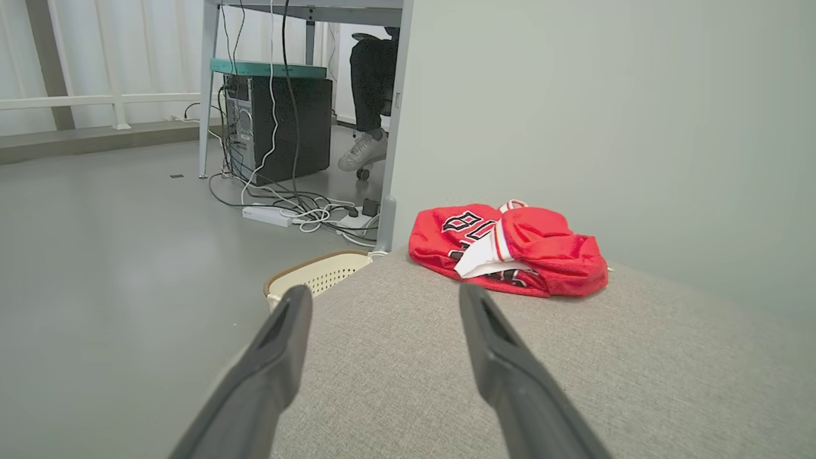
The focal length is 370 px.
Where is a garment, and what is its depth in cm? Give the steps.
Location: (513, 249)
Edges: (412, 231), (604, 260)
Apparent size = √((604 - 412)² + (260 - 231)²) = 194 px
Physical size ≈ 21.8 cm
Distance from the camera = focal length · physical size / apparent size = 370 · 21.8 / 194 = 41.6 cm
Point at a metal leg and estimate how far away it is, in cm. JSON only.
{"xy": [211, 10], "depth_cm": 133.4}
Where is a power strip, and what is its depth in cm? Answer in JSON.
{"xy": [259, 212], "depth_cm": 142.2}
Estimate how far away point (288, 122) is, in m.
1.699
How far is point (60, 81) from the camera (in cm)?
168.2
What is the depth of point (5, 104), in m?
1.524
